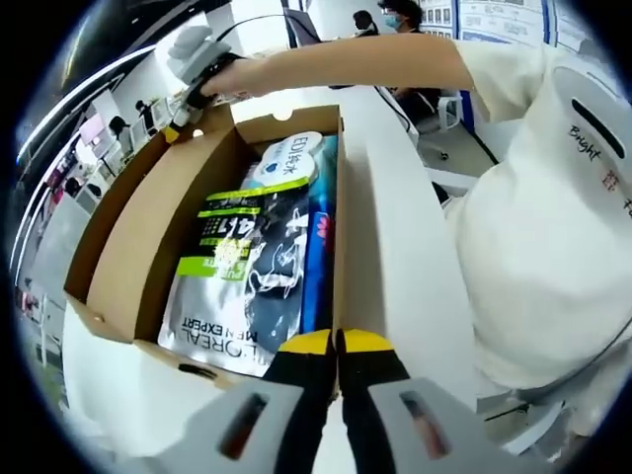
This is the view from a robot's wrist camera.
### camera distance: the blue pack at [318, 242] less than the spot at [205, 208]?
1. No
2. Yes
2.

### Compare the soft pouch at [242, 272] with the spot at [254, 79]: which one is closer to the camera?
1. the soft pouch at [242, 272]
2. the spot at [254, 79]
1.

### Is the spot at [356, 166] nearer the camera than the spot at [156, 255], or is it the reverse?
1. the spot at [156, 255]
2. the spot at [356, 166]
1.

